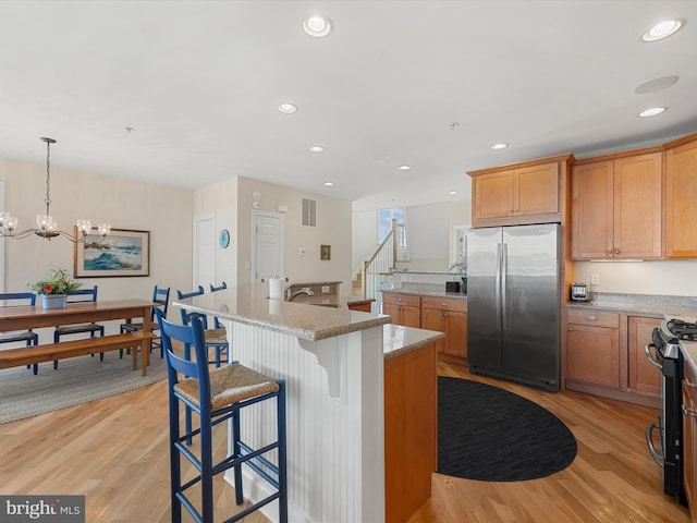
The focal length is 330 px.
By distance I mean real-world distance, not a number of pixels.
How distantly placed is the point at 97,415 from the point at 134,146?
2.76 meters

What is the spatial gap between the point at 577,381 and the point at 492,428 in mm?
1448

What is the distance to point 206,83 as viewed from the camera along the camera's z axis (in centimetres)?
238

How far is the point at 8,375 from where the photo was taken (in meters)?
3.79

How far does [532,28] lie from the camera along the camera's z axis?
1.80 m

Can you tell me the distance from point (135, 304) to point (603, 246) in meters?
5.25

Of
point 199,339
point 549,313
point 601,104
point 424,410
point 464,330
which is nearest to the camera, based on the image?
point 199,339

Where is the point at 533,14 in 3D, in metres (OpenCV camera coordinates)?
(0.94, -1.26, 1.70)

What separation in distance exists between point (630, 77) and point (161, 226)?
611 centimetres

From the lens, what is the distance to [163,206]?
564cm

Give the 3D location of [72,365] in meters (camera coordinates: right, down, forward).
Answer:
(-3.49, 1.32, 4.21)

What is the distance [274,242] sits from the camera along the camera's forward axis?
5.59 metres

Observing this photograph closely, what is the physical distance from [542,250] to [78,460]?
4.29 metres

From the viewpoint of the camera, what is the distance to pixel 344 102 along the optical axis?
2660 mm

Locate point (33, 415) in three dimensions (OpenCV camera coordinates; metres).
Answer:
(-2.70, 1.32, 2.85)

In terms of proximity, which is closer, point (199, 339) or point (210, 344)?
point (199, 339)

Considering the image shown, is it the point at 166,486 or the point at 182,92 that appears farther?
the point at 182,92

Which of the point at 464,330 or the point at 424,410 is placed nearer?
the point at 424,410

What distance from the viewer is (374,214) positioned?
971cm

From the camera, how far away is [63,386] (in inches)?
138

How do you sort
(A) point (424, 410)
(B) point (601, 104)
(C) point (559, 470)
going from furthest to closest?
(B) point (601, 104)
(C) point (559, 470)
(A) point (424, 410)

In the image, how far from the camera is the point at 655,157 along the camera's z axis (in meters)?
3.13

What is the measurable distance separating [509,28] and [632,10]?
0.56 m
